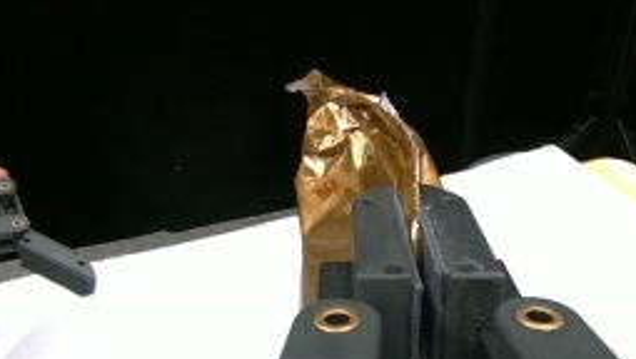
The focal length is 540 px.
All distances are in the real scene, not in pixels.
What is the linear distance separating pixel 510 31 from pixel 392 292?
1423 mm

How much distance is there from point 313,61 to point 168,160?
0.40 m

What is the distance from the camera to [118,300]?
0.21 m

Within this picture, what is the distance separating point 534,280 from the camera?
1.084ft

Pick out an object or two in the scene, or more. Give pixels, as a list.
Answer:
- packet [355, 163]

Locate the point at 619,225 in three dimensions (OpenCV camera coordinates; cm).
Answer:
(21.3, 3.2, 36.5)

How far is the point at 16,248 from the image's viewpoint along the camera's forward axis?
273 mm

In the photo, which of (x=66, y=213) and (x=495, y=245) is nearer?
(x=495, y=245)

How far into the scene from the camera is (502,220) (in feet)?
1.25

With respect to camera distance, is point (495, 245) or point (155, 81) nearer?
point (495, 245)

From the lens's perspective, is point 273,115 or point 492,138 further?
point 492,138

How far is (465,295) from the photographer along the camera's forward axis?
2.99 inches

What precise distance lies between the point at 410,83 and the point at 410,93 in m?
0.03

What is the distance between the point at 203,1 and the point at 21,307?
0.89m

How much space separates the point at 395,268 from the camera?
0.262 feet

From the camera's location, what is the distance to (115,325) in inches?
8.45

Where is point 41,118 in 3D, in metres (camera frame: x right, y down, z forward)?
(-0.556, -0.123, 1.139)

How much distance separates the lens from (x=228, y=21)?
114.3cm
